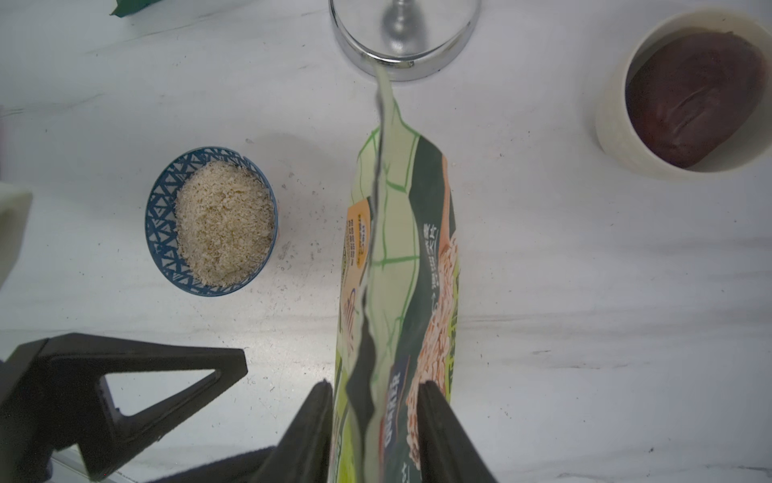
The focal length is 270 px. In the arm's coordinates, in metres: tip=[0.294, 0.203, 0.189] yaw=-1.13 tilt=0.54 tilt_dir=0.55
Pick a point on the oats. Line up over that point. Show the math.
Oats: at (223, 221)
Going straight down, the gripper lands at: (389, 310)
Offset right in the image ≈ -0.137 m
Offset up in the image ≈ 0.075 m
Image right, in the arm's axes = (cos(yaw), sin(yaw)) = (cos(-1.13), sin(-1.13)) = (0.427, -0.904)
Image up, in the arm's axes = (-sin(yaw), cos(yaw)) = (0.904, 0.427)
Move = offset right × image right + offset up × image up = -0.137 × (0.427, -0.904) + 0.075 × (0.904, 0.427) = (0.009, 0.156) m
Target = tip + move = (0.294, 0.203) + (0.009, 0.156) = (0.303, 0.359) m
Length of the move = √(0.009² + 0.156²) = 0.156 m
Lined up already (within 0.02 m)? 0.156 ≥ 0.02, so no
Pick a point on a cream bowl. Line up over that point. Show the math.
Cream bowl: at (609, 125)
Going straight down, the gripper lands at: (389, 310)
Offset right in the image ≈ 0.175 m
Offset up in the image ≈ 0.146 m
Image right, in the arm's axes = (cos(yaw), sin(yaw)) = (cos(-1.13), sin(-1.13)) = (0.427, -0.904)
Image up, in the arm's axes = (-sin(yaw), cos(yaw)) = (0.904, 0.427)
Move = offset right × image right + offset up × image up = 0.175 × (0.427, -0.904) + 0.146 × (0.904, 0.427) = (0.207, -0.096) m
Target = tip + move = (0.294, 0.203) + (0.207, -0.096) = (0.501, 0.107) m
Length of the move = √(0.207² + (-0.096)²) = 0.228 m
Lined up already (within 0.02 m)? 0.228 ≥ 0.02, so no
